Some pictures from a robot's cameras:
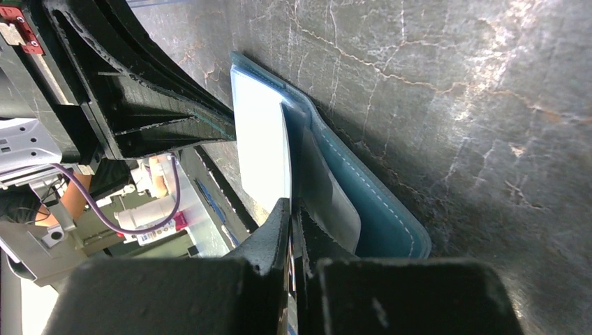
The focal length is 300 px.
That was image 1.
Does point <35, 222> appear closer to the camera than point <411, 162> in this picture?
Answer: No
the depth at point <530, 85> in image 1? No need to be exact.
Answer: Around 7cm
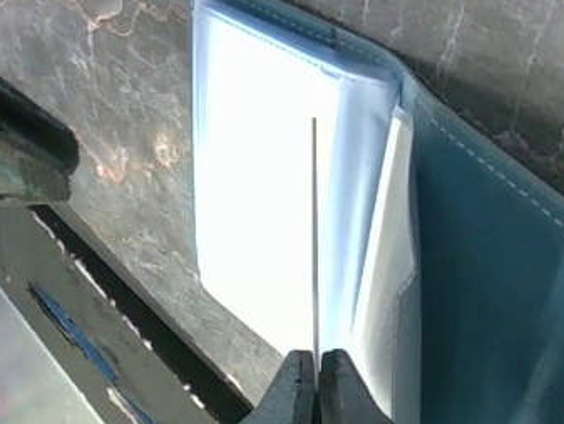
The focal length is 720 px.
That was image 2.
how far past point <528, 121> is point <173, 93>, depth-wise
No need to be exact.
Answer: Around 11cm
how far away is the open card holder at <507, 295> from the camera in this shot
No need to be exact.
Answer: Around 15cm
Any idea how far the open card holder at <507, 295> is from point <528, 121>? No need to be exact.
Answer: Around 4cm
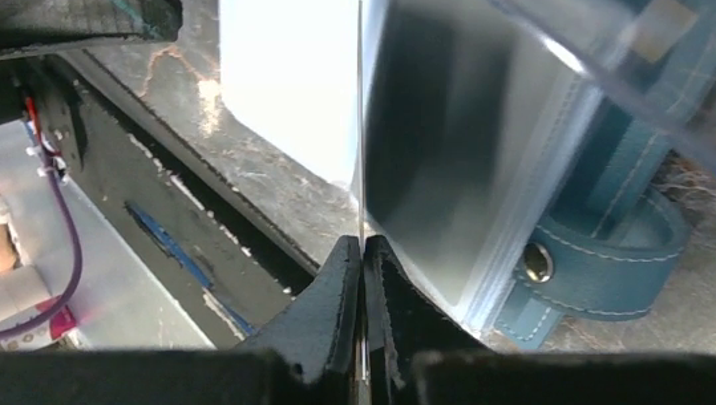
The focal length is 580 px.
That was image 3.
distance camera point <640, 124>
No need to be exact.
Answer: Around 12cm
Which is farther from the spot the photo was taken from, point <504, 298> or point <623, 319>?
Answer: Point <504, 298>
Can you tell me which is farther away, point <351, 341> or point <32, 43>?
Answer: Point <32, 43>
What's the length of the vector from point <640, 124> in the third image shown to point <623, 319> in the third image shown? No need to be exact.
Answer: Around 4cm
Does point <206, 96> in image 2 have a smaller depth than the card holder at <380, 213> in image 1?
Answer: No
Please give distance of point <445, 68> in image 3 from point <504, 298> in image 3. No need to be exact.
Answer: Around 6cm
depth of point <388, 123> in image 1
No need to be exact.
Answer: Around 10cm
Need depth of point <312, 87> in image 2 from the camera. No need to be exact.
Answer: Around 17cm
